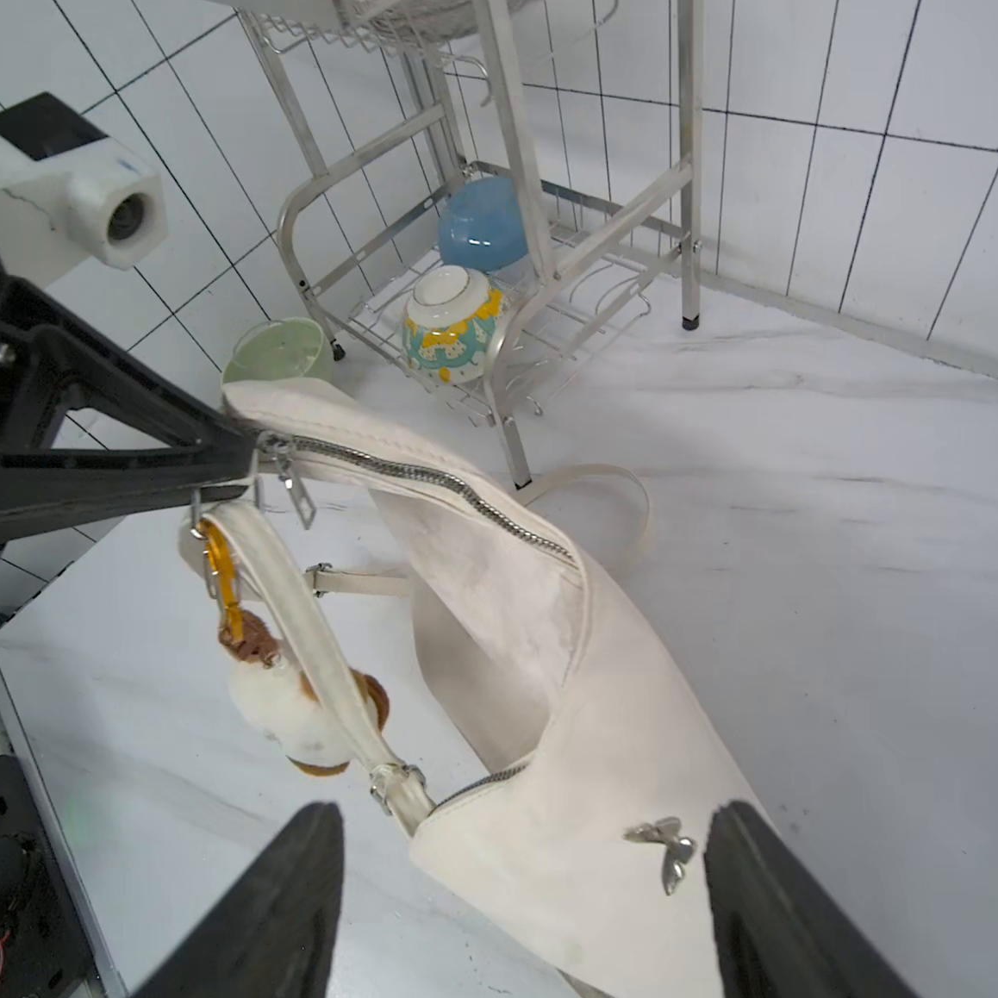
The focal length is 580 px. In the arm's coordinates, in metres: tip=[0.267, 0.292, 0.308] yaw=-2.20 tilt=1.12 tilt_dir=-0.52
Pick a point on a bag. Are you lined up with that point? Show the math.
Bag: pixel (561, 845)
Where the gripper would land, going straight down: (613, 907)
Gap right in the image ≈ -0.015 m
Gap up in the image ≈ 0.016 m
Image right, in the arm's axes = (cos(yaw), sin(yaw)) = (cos(-2.20), sin(-2.20)) = (-0.589, -0.808)
Image up, in the arm's axes = (-sin(yaw), cos(yaw)) = (0.808, -0.589)
Move = gap right × image right + gap up × image up = -0.015 × (-0.589, -0.808) + 0.016 × (0.808, -0.589) = (0.022, 0.003) m
New position = tip + move = (0.267, 0.292) + (0.022, 0.003) = (0.289, 0.295) m
Distance to move = √(0.022² + 0.003²) = 0.022 m
Lined up (within 0.02 m)? 0.022 ≥ 0.02, so no
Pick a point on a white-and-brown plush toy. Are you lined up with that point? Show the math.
White-and-brown plush toy: pixel (280, 720)
Where the gripper would land, going straight down: (613, 907)
Gap right in the image ≈ -0.127 m
Gap up in the image ≈ 0.059 m
Image right, in the arm's axes = (cos(yaw), sin(yaw)) = (cos(-2.20), sin(-2.20)) = (-0.589, -0.808)
Image up, in the arm's axes = (-sin(yaw), cos(yaw)) = (0.808, -0.589)
Move = gap right × image right + gap up × image up = -0.127 × (-0.589, -0.808) + 0.059 × (0.808, -0.589) = (0.122, 0.068) m
New position = tip + move = (0.267, 0.292) + (0.122, 0.068) = (0.389, 0.360) m
Distance to move = √(0.122² + 0.068²) = 0.140 m
Lined up (within 0.02 m)? 0.140 ≥ 0.02, so no
